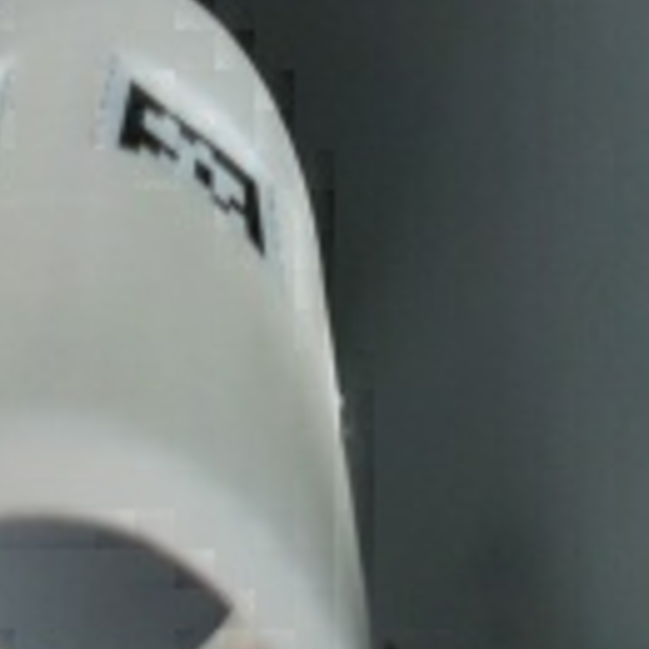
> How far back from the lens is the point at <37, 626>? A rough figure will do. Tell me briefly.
About 21 cm.
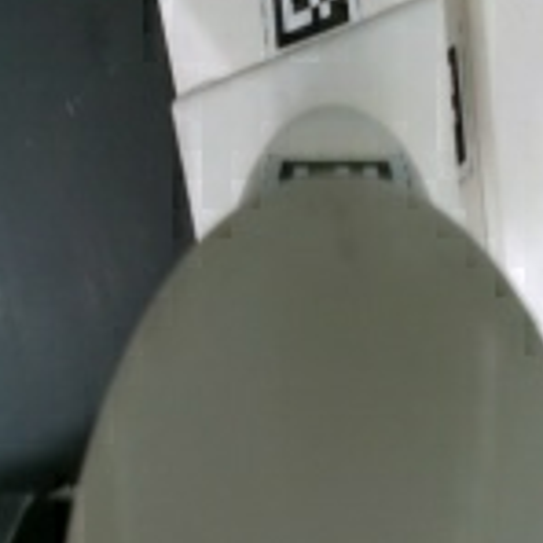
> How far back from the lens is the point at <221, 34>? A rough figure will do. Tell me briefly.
About 17 cm.
